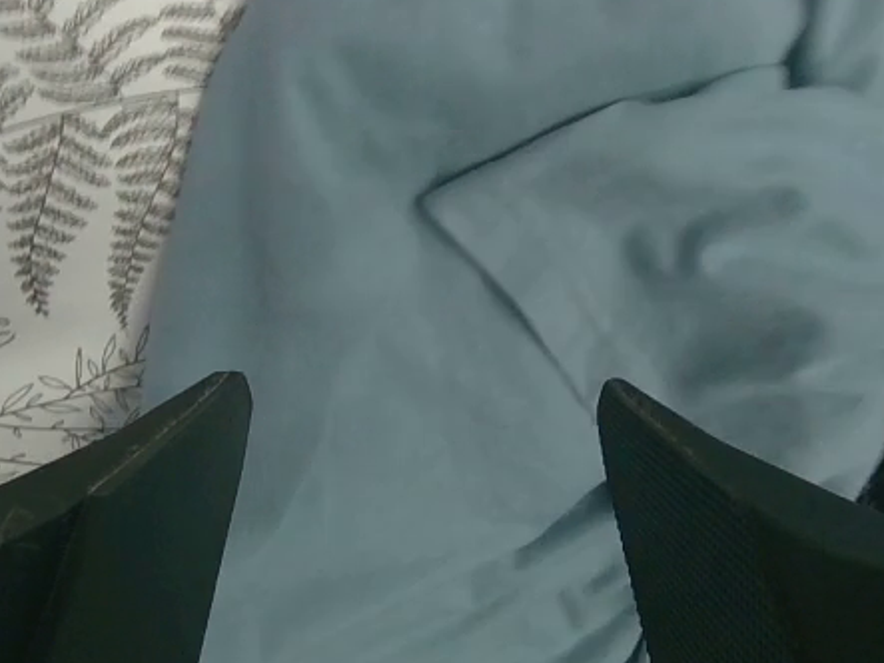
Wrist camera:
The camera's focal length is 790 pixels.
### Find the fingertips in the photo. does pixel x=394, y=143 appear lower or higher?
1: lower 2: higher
2: higher

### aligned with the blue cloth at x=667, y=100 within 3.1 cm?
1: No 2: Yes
1: No

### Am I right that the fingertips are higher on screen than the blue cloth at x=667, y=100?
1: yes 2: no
2: no

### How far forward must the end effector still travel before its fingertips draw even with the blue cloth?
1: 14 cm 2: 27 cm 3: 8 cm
3: 8 cm

